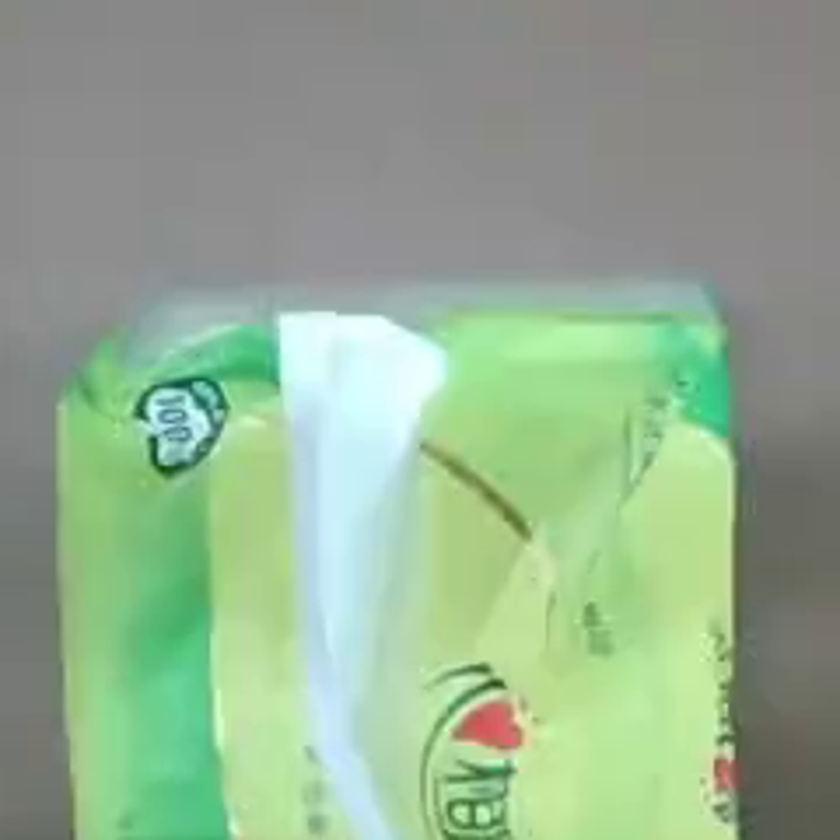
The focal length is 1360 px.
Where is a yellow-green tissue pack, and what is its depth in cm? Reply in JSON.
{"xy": [393, 561], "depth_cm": 17.6}
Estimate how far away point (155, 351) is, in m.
0.198
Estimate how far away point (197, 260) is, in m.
0.245
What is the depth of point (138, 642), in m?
0.194
